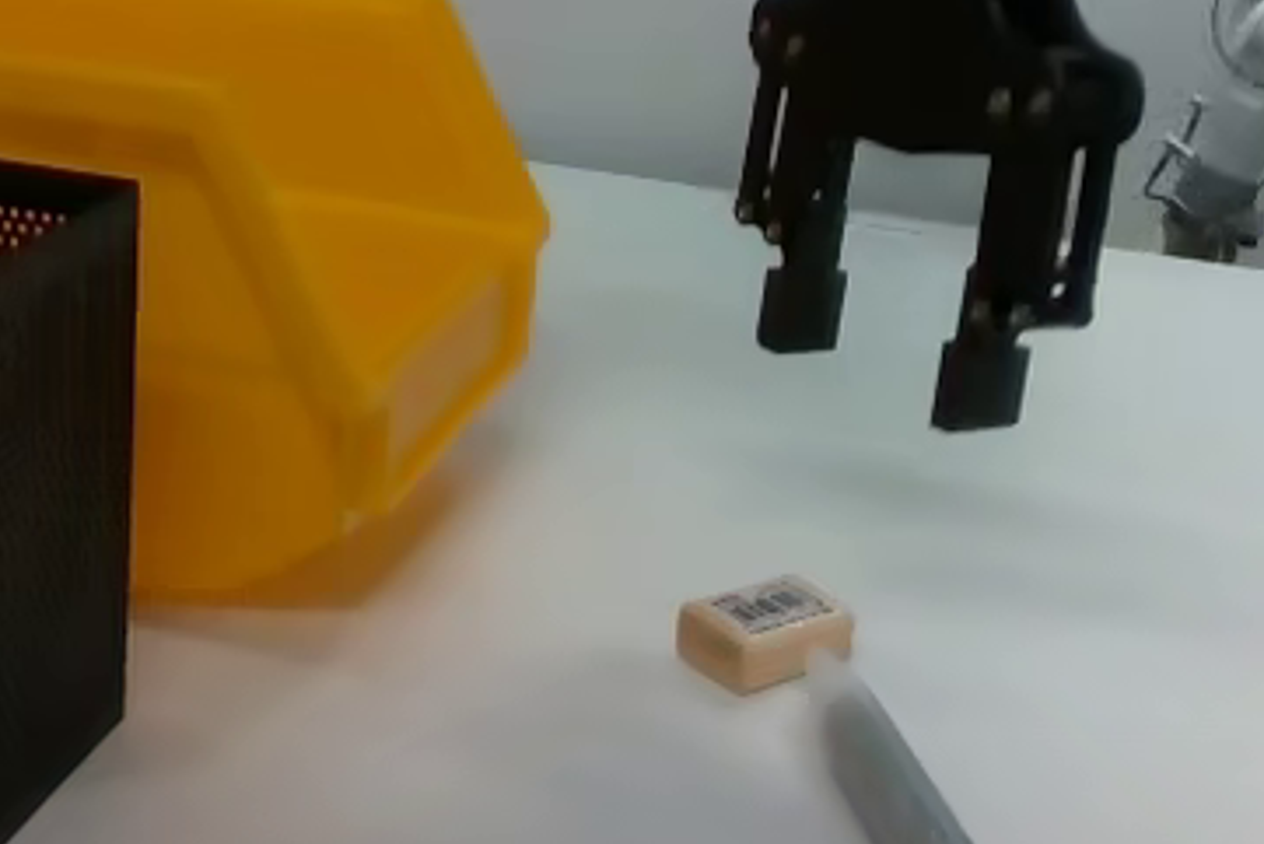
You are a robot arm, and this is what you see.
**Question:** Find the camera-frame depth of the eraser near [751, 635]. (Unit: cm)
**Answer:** 44.9

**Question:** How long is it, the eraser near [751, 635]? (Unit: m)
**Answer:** 0.038

